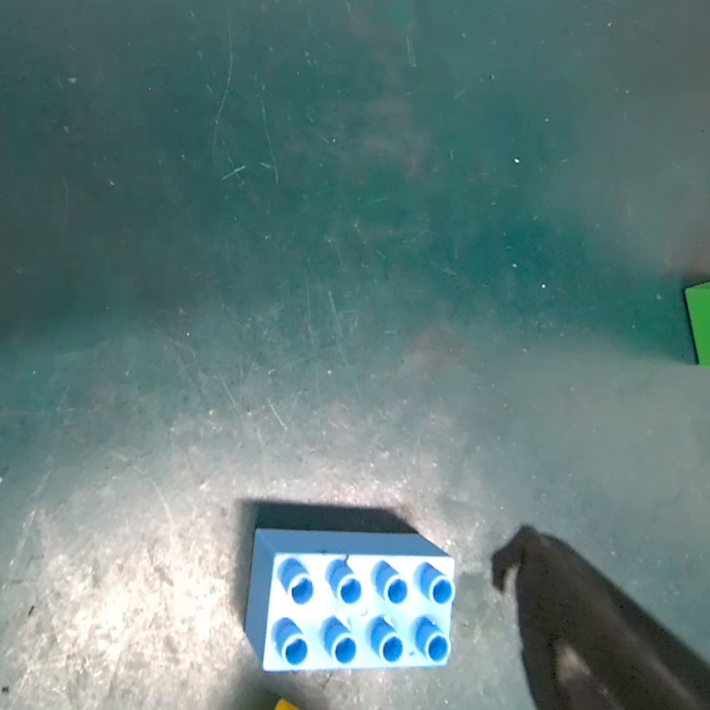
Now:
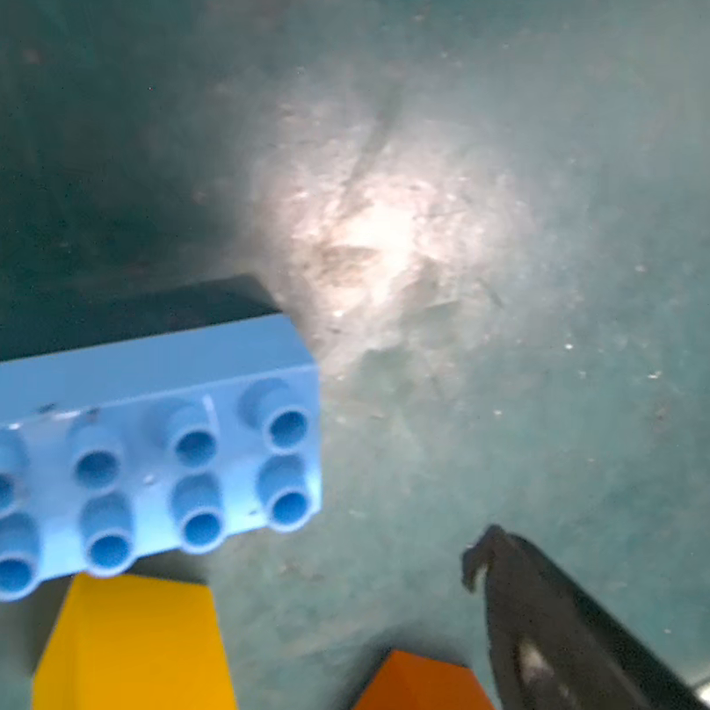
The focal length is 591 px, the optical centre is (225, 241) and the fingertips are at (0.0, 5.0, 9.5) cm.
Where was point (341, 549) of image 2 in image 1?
out of view
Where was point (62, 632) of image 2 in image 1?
out of view
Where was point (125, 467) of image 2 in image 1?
[363, 594]
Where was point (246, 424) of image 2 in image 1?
[420, 585]
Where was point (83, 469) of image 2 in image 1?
[343, 590]
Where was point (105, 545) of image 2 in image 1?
[344, 646]
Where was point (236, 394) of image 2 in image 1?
[415, 566]
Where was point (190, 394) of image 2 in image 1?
[392, 561]
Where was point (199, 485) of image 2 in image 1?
[388, 625]
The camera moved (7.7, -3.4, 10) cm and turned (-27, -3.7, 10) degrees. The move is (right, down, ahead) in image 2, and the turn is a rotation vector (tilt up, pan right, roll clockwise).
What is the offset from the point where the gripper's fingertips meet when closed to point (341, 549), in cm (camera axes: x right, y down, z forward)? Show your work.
Same point in image 1: out of view, so can't triangulate
Estimated depth ≈ 14.2 cm
Right of the camera ≈ 2.8 cm
Down from the camera ≈ 6.9 cm
From the fingertips = (right, down, depth) - fingertips = (2.8, 6.9, 14.2) - (0.0, 5.0, 9.5) = (2.8, 1.9, 4.7) cm
Would closing now pinch that exact spot? no
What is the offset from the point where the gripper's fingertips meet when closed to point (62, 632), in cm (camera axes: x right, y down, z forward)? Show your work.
Same point in image 1: out of view, so can't triangulate
Estimated depth ≈ 12.2 cm
Right of the camera ≈ -3.4 cm
Down from the camera ≈ 7.6 cm
From the fingertips = (right, down, depth) - fingertips = (-3.4, 7.6, 12.2) - (0.0, 5.0, 9.5) = (-3.4, 2.6, 2.7) cm
Would closing now pinch that exact spot? no
